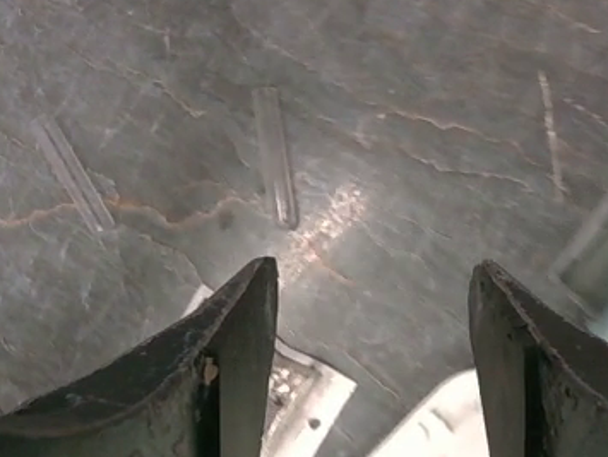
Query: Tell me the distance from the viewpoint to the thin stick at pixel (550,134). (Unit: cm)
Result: Roughly 33.4 cm from the viewpoint.
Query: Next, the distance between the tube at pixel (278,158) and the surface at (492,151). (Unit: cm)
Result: Estimated: 11.4 cm.
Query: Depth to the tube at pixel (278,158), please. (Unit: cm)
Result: 36.4 cm.
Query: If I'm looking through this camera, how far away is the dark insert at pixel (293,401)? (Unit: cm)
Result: It's roughly 35.0 cm from the lens.
